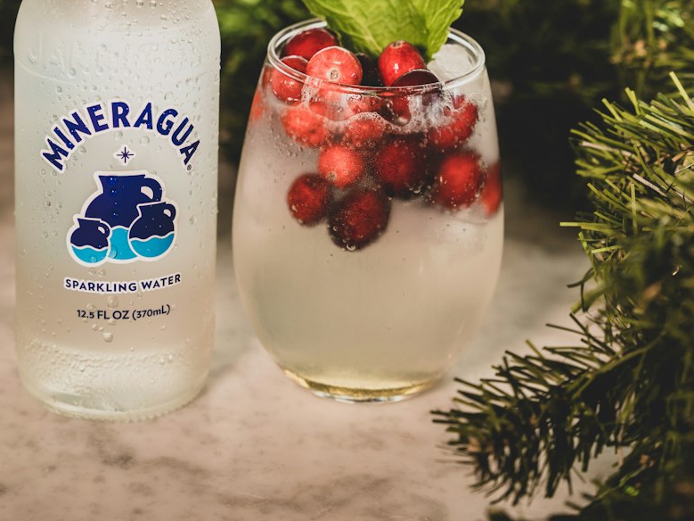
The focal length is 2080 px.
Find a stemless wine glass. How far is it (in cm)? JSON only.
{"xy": [369, 221], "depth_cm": 61.5}
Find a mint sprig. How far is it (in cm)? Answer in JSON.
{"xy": [390, 2], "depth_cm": 64.9}
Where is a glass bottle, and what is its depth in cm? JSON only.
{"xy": [116, 87], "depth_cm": 62.0}
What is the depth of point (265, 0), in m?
0.75
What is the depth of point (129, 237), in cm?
62.3
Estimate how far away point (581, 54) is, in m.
0.74
